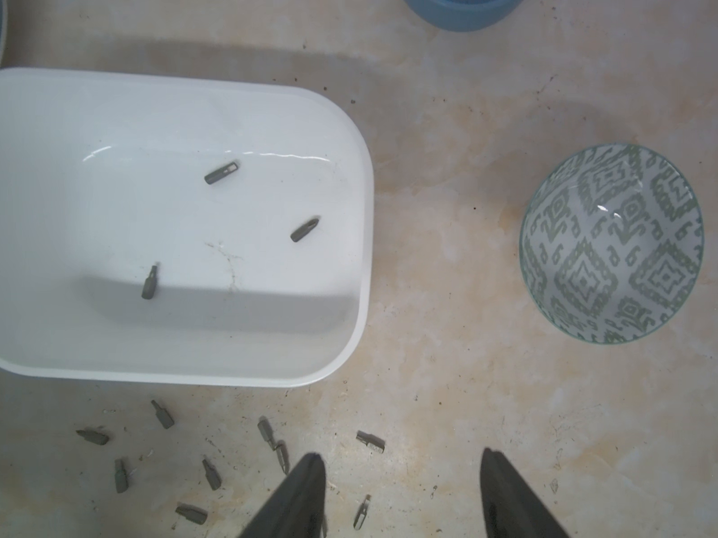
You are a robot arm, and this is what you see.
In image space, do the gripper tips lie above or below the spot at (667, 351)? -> below
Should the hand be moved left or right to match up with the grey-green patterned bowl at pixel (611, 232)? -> right
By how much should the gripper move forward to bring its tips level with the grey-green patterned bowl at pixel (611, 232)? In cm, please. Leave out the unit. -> 16.2
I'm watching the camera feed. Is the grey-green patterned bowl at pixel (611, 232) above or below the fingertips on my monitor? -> above
